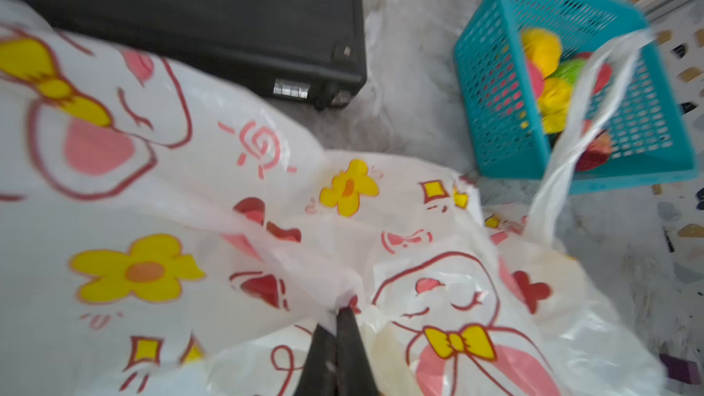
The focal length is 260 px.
| distance, fingertips to the black case at pixel (x=195, y=0) | 23.0 cm. |
| planar TCP move to the teal basket at pixel (x=492, y=98) | 18.2 cm right and 1.8 cm up. |
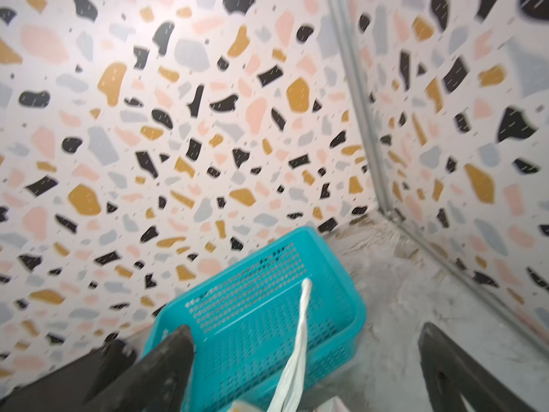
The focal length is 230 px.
| distance, fingertips to the twisted handle at pixel (x=299, y=342) | 19.3 cm. |
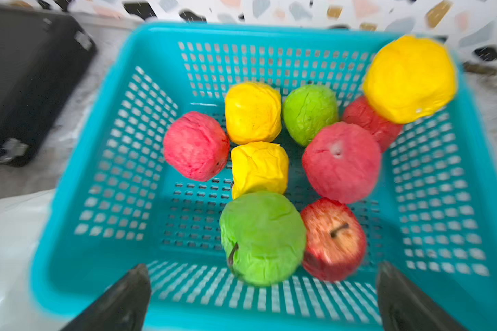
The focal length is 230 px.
| distance, fingertips to the blurred yellow apple at pixel (x=409, y=79) | 20.1 cm. |
